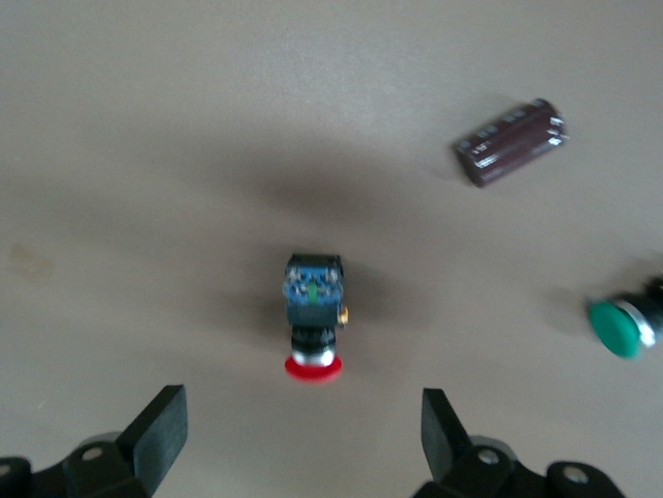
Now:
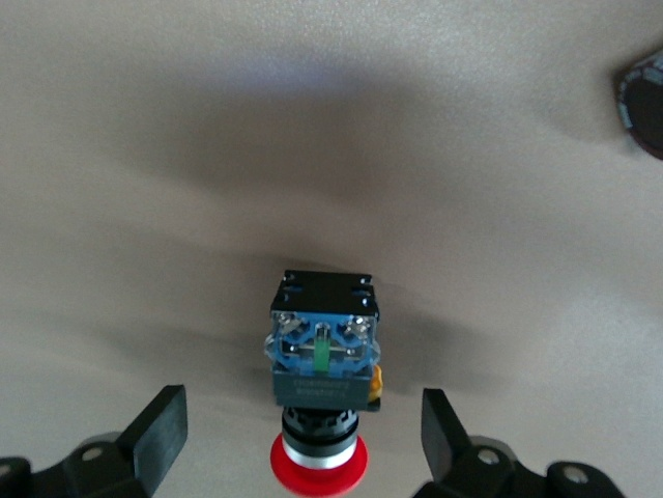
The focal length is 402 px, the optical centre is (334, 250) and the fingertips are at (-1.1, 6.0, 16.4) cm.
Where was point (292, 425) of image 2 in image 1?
[296, 338]
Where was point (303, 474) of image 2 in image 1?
[303, 370]
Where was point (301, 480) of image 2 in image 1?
[303, 374]
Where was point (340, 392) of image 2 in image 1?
[323, 315]
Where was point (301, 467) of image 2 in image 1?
[302, 365]
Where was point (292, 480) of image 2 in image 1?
[297, 374]
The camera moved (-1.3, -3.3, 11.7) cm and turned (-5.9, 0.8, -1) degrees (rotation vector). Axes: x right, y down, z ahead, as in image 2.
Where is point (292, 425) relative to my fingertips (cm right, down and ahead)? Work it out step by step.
Same point in image 1: (296, 338)
Lens distortion: small
Without the rotation = (296, 338) rotated by (5.9, -0.8, 1) degrees = (290, 295)
Shift in y = 295 - 425 = -130 px
Pixels from centre = 295 - 250 = 45 px
Depth = (focal length × move down - pixels from centre × move ahead) / shift = (402 × (-3.3) - 45 × 11.7) / (-130) = (-1326.6 - 526.5) / (-130) = -1853.1 / (-130) = 14.3 cm
Right of the camera = (x - centre x) × depth / focal length = (292 - 334) × 14.3 / 402 = -1.5 cm
Down from the camera = (y - centre y) × depth / focal length = (425 - 250) × 14.3 / 402 = 6.2 cm
Offset = (right, down, depth) - fingertips = (-1.5, 6.2, 14.3) - (-1.1, 6.0, 16.4) = (-0.4, 0.2, -2.1) cm
Is that point where the fingertips would close? yes
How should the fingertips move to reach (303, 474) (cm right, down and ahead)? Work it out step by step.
Same point in image 1: (303, 370)
Lens distortion: small
Without the rotation = (303, 370) rotated by (5.9, -0.8, 1) degrees = (296, 326)
Shift in y = 326 - 474 = -148 px
Pixels from centre = 326 - 250 = 76 px
Depth = (focal length × move down - pixels from centre × move ahead) / shift = (402 × (-3.3) - 76 × 11.7) / (-148) = (-1326.6 - 889.2) / (-148) = -2215.8 / (-148) = 15.0 cm
Right of the camera = (x - centre x) × depth / focal length = (303 - 334) × 15.0 / 402 = -1.2 cm
Down from the camera = (y - centre y) × depth / focal length = (474 - 250) × 15.0 / 402 = 8.4 cm
Offset = (right, down, depth) - fingertips = (-1.2, 8.4, 15.0) - (-1.1, 6.0, 16.4) = (-0.1, 2.4, -1.4) cm
Is that point where the fingertips would close? no
